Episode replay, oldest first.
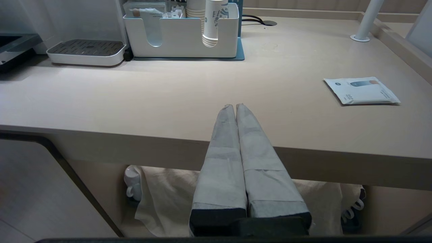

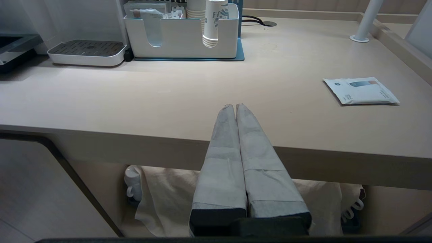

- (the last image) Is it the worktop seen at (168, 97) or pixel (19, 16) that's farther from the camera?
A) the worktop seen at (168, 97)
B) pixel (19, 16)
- B
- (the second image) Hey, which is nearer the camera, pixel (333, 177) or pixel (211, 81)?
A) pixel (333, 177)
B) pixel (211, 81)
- A
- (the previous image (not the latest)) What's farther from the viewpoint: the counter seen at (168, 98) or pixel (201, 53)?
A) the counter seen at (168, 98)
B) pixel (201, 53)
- B
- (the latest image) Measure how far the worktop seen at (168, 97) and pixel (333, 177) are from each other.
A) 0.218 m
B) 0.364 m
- B
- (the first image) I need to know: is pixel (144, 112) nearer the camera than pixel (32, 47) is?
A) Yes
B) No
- A
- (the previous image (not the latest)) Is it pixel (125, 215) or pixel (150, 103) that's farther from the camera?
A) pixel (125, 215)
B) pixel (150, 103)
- A
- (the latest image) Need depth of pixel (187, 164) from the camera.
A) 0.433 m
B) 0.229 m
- A
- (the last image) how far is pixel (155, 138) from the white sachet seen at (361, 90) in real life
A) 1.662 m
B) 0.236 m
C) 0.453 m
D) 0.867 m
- C
